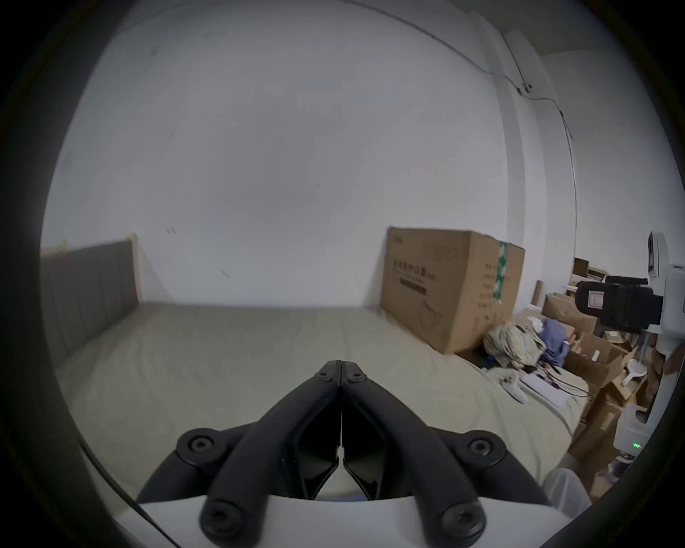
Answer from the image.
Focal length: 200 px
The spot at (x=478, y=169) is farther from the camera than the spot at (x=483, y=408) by 97 centimeters.
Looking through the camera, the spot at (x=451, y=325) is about 74 centimeters away.
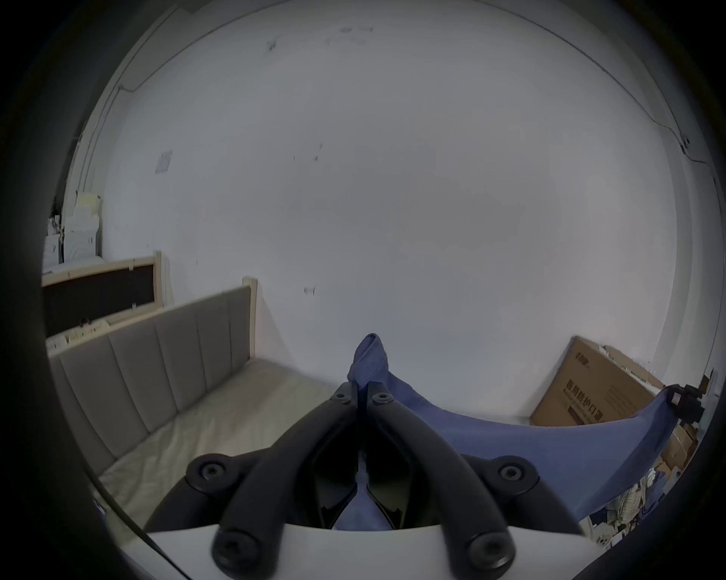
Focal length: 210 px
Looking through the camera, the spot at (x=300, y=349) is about 94 centimeters away.
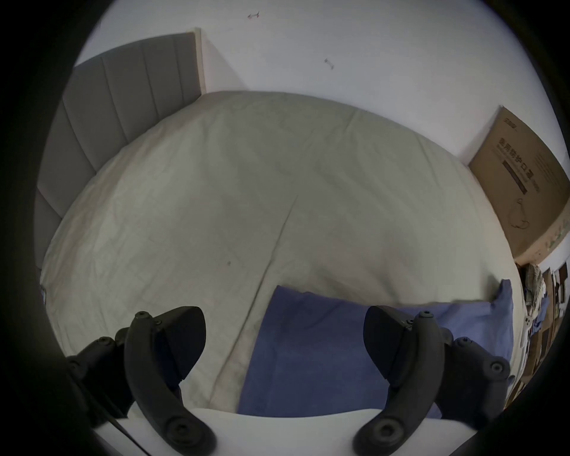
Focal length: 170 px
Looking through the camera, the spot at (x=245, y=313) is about 14 centimeters away.
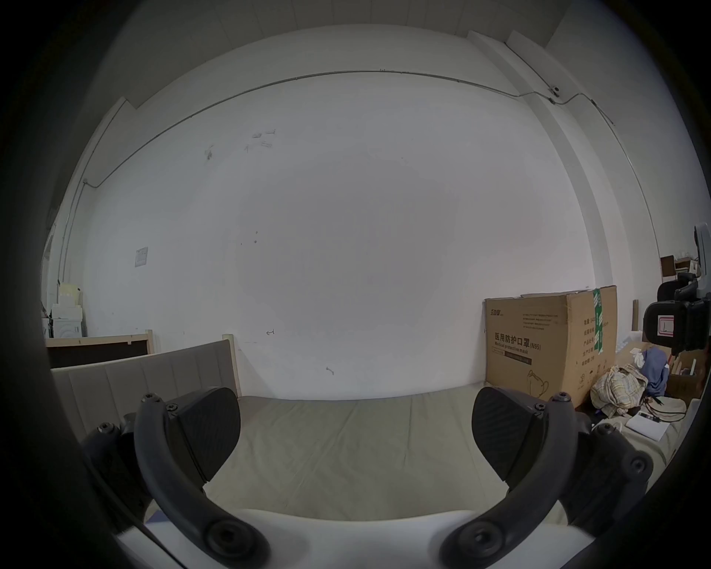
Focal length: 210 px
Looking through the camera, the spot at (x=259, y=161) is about 126 centimeters away.
